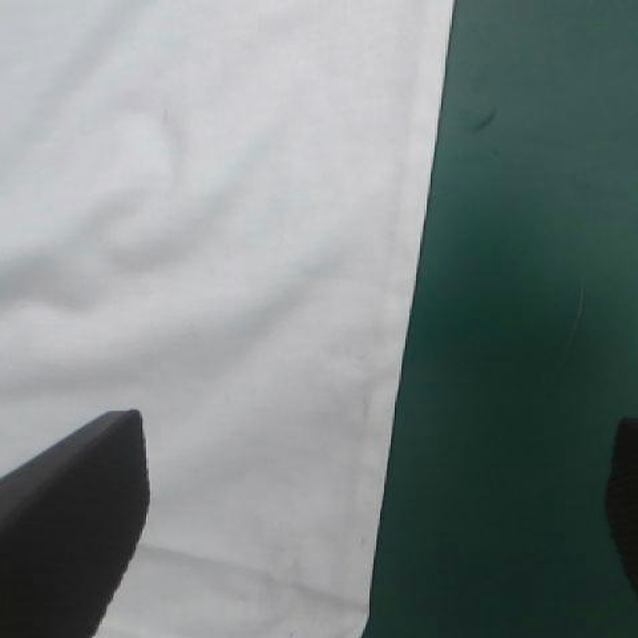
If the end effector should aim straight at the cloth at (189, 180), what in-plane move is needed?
6.4 cm to the left; 2.9 cm up.
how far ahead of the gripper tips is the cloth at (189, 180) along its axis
Approximately 11.9 cm.
